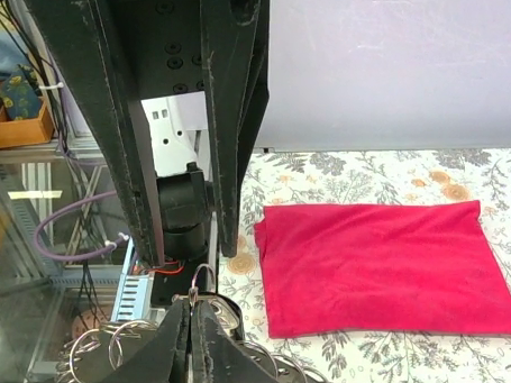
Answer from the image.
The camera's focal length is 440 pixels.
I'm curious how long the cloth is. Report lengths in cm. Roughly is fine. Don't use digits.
Thirty centimetres
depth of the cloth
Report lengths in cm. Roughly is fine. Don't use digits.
Fifty-six centimetres
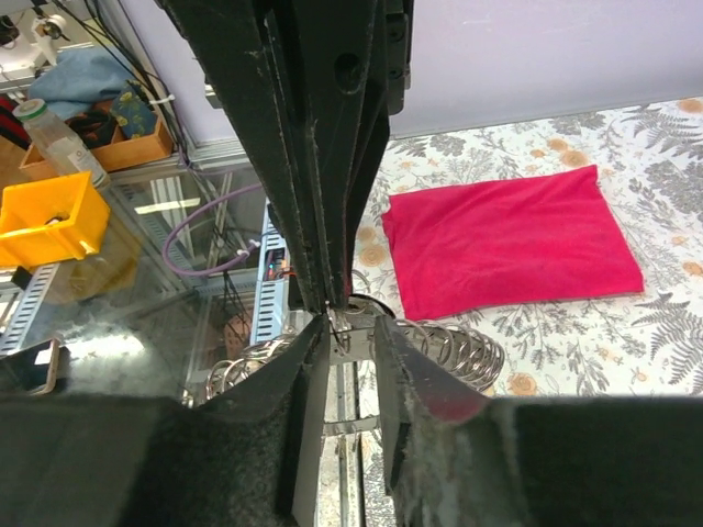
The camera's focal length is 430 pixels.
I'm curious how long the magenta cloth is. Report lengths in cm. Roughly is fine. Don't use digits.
Thirty centimetres
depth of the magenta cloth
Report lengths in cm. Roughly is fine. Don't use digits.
Fifty-seven centimetres
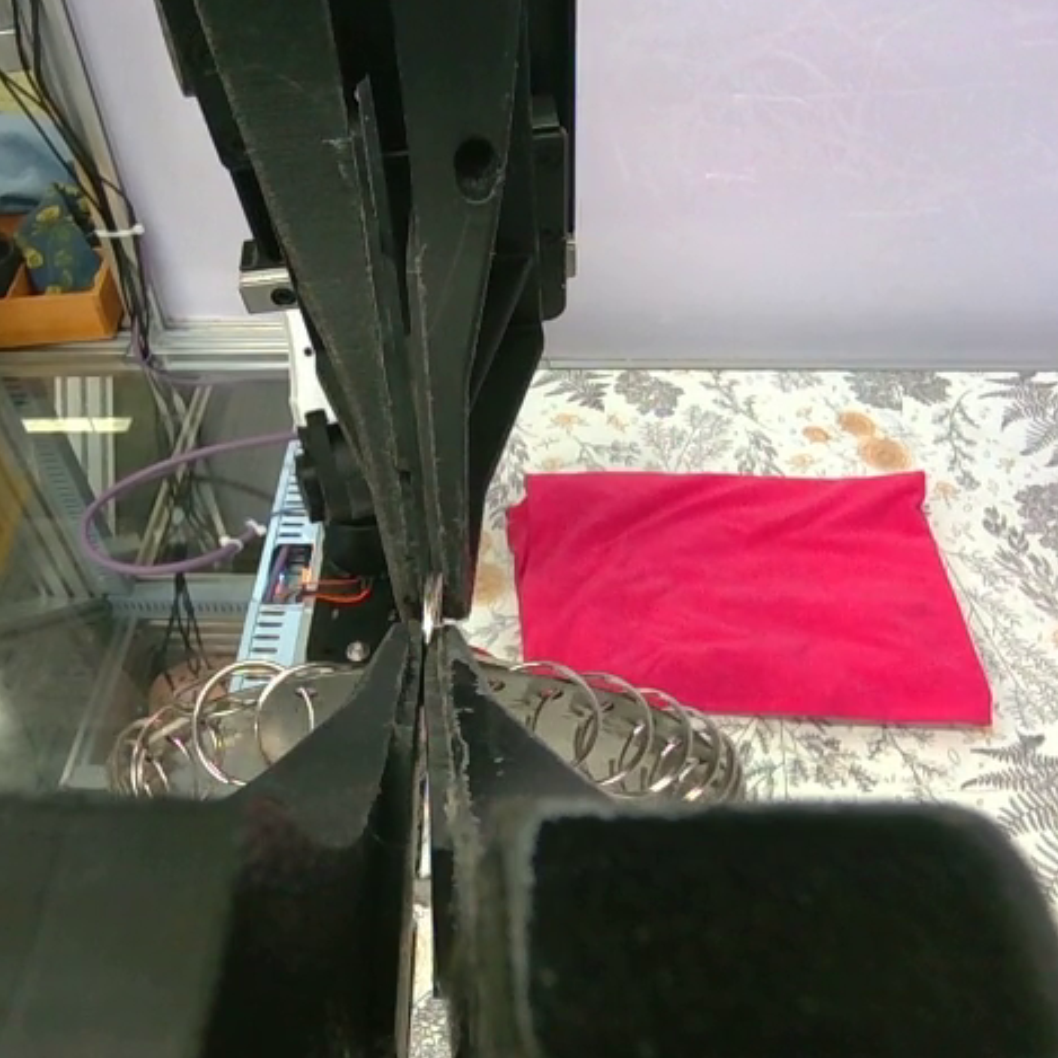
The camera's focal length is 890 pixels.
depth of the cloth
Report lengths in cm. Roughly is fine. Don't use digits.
Sixty centimetres
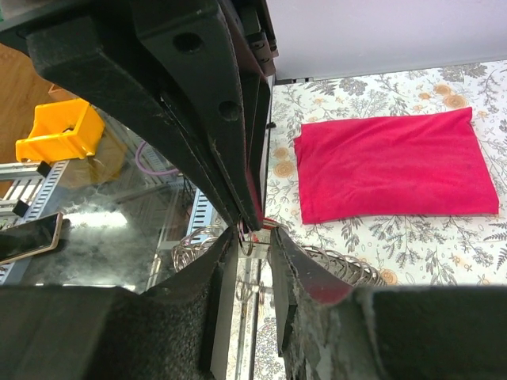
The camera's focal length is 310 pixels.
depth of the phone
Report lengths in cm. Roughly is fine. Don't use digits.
Fifty-nine centimetres
